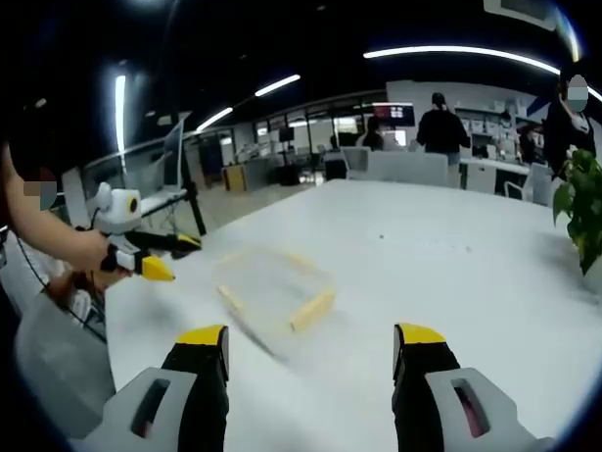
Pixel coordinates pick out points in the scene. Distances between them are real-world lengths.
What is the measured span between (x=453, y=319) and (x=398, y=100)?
215.13 inches

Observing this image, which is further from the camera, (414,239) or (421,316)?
(414,239)

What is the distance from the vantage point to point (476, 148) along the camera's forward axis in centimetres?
253.8

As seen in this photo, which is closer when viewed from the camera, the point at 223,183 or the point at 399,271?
the point at 399,271

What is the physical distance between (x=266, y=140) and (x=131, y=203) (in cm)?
558.0

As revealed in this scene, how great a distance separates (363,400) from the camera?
5.74 inches

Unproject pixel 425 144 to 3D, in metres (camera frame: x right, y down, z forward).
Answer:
(1.416, -0.943, 1.939)

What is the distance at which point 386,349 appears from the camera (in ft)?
0.652

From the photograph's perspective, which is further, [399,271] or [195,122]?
[195,122]

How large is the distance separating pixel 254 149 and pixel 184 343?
5.418 metres

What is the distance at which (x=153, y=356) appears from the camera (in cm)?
20.4

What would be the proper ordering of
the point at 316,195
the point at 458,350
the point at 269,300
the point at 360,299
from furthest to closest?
the point at 316,195
the point at 269,300
the point at 360,299
the point at 458,350

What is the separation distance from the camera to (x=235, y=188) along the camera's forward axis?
15.832ft

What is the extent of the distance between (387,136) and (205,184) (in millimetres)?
4442

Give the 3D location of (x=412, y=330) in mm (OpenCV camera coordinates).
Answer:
(56, 53, 85)

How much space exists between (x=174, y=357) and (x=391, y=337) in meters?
0.237

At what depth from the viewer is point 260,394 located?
0.547ft

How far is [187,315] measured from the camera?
0.293 m

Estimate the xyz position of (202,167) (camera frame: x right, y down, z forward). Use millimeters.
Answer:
(-2589, -1534, 4835)

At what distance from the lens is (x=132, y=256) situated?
206 millimetres

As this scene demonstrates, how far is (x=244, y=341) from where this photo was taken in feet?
0.791

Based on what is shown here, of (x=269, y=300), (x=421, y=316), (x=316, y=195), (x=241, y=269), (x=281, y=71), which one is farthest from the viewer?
(x=281, y=71)

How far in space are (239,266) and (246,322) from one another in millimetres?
171
